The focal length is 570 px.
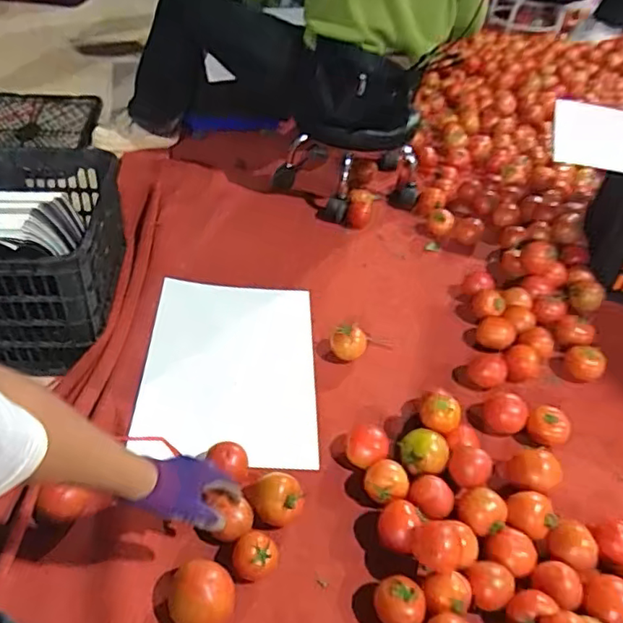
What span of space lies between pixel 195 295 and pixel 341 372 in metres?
0.347

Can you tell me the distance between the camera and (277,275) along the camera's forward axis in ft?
4.177

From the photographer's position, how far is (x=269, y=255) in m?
1.306

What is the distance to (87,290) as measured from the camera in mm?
858

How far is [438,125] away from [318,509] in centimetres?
129.6

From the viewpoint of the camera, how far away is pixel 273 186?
1473 mm

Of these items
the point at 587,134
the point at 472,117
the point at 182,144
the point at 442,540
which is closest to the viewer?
the point at 442,540

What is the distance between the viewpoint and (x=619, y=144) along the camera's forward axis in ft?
3.841

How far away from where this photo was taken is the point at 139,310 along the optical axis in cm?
106.0

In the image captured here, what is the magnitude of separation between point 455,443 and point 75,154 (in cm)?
83.9

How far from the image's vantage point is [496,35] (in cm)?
240.5

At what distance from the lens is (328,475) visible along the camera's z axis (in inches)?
34.98

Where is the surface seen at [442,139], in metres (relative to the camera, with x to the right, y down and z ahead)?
(0.375, -0.500, 1.714)

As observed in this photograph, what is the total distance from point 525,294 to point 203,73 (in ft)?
3.001

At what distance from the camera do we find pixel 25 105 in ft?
5.301

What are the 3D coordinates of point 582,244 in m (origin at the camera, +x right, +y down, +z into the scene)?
(0.584, -0.143, 1.296)

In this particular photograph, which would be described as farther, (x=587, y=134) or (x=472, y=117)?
(x=472, y=117)

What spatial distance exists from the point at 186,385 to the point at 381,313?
16.71 inches

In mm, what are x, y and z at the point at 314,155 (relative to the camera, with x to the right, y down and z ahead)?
(4, -417, 1549)

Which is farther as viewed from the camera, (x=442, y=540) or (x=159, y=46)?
(x=159, y=46)

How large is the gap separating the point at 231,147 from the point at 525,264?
82.7 centimetres

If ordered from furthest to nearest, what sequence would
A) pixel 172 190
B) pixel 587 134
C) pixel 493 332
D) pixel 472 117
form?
pixel 472 117 > pixel 172 190 > pixel 587 134 > pixel 493 332

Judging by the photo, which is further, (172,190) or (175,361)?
(172,190)
